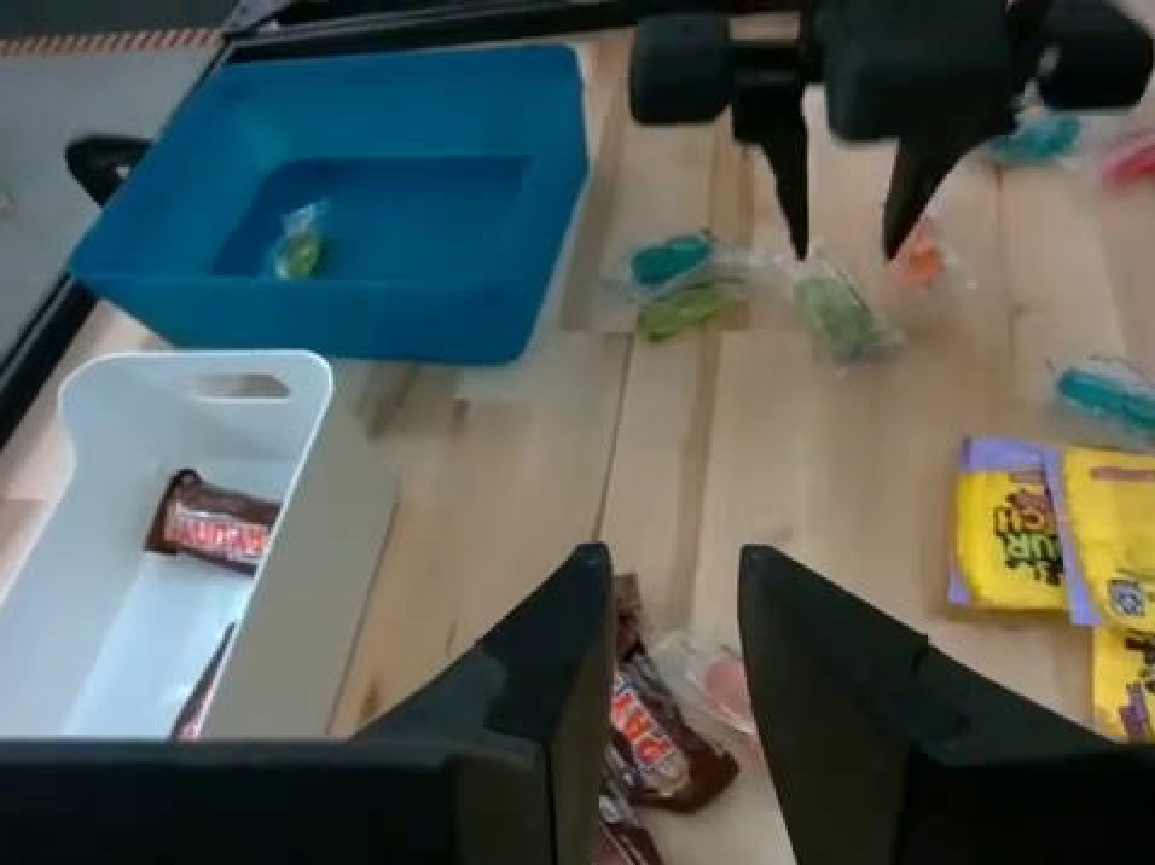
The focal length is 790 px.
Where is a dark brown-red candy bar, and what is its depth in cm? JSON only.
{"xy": [216, 520], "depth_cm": 35.0}
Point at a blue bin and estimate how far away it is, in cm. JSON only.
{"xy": [431, 141], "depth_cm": 50.4}
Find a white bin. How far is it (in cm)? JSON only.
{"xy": [112, 617], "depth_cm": 35.9}
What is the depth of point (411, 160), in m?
0.514
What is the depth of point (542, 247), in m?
0.405
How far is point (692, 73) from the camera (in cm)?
29.2
